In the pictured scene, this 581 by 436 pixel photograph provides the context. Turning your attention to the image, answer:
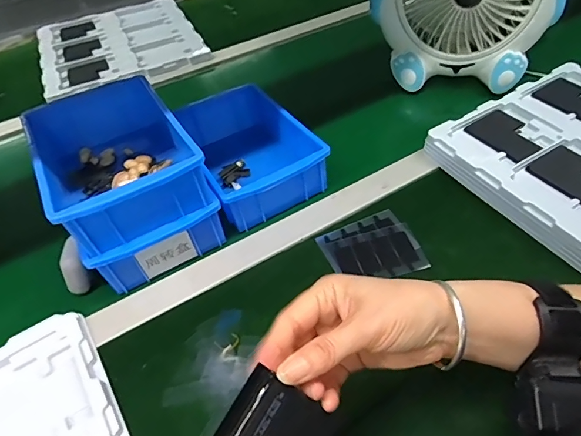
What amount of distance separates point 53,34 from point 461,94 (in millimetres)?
822

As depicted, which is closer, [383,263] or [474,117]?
[383,263]

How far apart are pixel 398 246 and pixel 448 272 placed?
5.8 cm

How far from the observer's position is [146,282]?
45.7 cm

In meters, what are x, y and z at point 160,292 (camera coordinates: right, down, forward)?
(-0.132, 0.077, 0.458)

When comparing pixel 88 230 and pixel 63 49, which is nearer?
pixel 88 230

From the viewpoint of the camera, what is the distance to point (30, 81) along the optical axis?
81.4cm

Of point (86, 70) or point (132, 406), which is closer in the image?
point (132, 406)

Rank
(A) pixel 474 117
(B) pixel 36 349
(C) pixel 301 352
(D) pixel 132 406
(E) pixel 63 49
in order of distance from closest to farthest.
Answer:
(C) pixel 301 352 < (D) pixel 132 406 < (B) pixel 36 349 < (A) pixel 474 117 < (E) pixel 63 49

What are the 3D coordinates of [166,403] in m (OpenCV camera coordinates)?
(-0.102, 0.156, 0.370)

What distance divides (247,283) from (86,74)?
578 mm

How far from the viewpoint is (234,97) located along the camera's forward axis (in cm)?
60.2

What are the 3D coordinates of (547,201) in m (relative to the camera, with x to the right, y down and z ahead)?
(0.273, -0.018, 0.427)

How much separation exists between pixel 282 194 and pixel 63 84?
1.711ft

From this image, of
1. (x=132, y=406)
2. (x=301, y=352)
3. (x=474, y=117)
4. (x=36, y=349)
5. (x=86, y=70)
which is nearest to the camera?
(x=301, y=352)

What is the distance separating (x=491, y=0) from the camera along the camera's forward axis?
558mm

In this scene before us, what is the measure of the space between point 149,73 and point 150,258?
1.513 ft

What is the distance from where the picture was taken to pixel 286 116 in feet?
1.76

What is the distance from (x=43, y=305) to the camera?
0.63m

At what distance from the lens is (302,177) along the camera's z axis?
0.49 metres

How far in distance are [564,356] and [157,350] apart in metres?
0.33

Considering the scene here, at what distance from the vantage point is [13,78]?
836 mm

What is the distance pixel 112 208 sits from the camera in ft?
1.28
